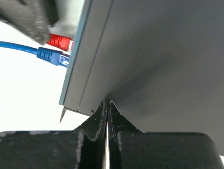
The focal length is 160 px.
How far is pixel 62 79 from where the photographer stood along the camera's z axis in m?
0.190

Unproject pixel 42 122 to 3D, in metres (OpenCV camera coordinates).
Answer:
(-0.096, 0.051, 0.212)

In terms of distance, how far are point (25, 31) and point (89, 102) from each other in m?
0.082

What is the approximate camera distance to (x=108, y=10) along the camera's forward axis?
0.121 m

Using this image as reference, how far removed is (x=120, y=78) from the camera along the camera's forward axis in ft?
0.462

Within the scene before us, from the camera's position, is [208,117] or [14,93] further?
[14,93]

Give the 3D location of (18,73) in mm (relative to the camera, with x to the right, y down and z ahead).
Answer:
(-115, -13, 188)

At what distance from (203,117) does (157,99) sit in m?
0.049

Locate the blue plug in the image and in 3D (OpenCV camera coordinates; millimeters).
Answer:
(53,57), at (-51, -24, 136)

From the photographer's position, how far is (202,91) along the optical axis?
142mm

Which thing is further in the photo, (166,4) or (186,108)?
(186,108)

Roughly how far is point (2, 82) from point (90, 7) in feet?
0.498

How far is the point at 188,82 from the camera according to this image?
5.51 inches

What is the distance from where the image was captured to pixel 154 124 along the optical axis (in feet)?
0.516

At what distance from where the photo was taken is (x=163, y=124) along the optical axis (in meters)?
0.157

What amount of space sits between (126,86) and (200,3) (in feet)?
0.279

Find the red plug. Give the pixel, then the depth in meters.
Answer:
[60,41], 0.149 meters

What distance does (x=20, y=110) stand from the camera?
8.13 inches

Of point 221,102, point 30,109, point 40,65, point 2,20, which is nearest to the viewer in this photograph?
point 2,20
